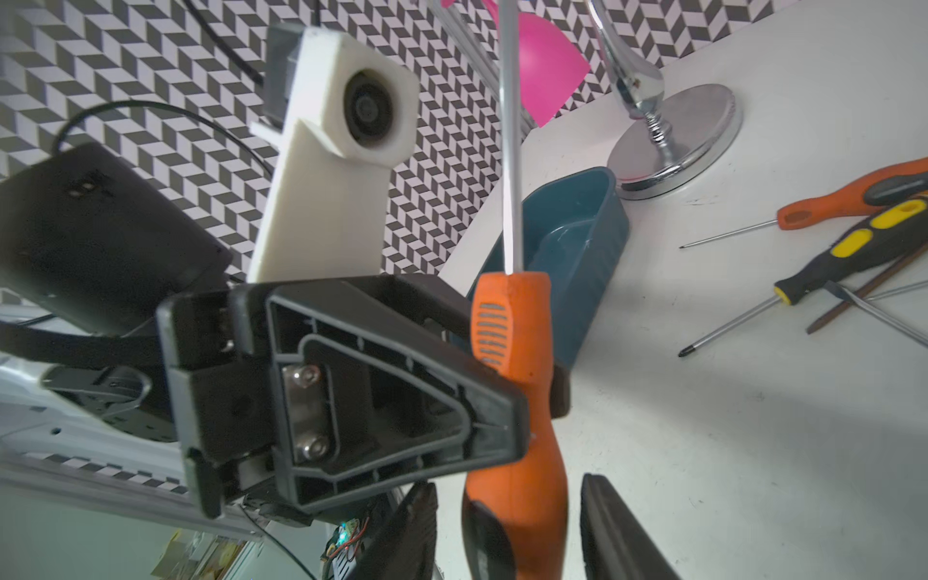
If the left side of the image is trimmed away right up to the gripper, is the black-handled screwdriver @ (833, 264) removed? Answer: no
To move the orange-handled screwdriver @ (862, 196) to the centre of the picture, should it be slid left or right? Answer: left
